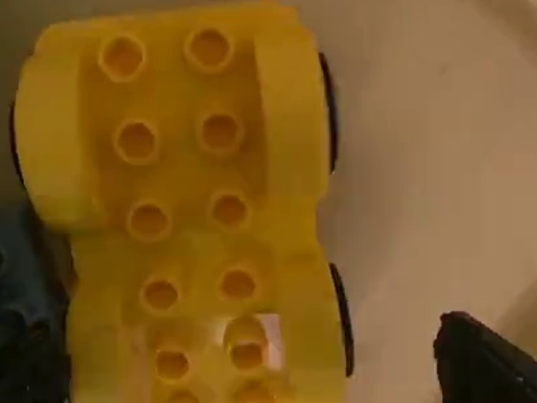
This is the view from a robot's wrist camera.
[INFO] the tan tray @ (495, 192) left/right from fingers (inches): 2.5 right
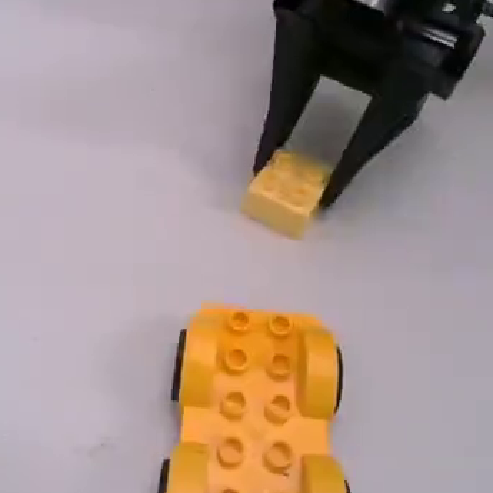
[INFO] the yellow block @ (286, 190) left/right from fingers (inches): 0.9 right
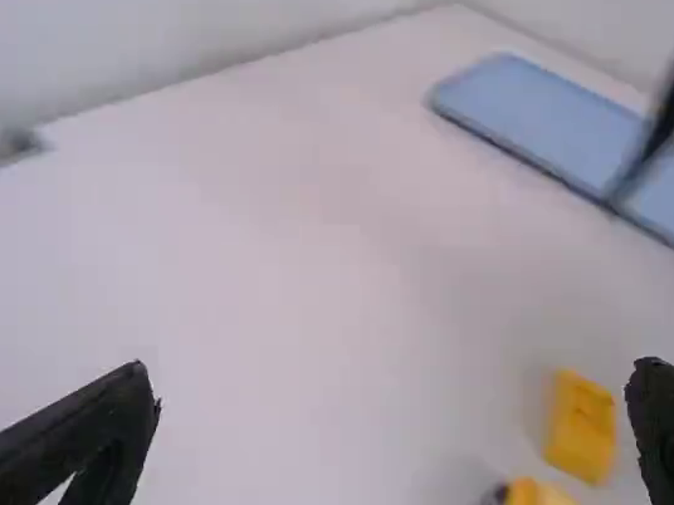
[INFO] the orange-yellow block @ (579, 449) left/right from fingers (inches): 4.1 right
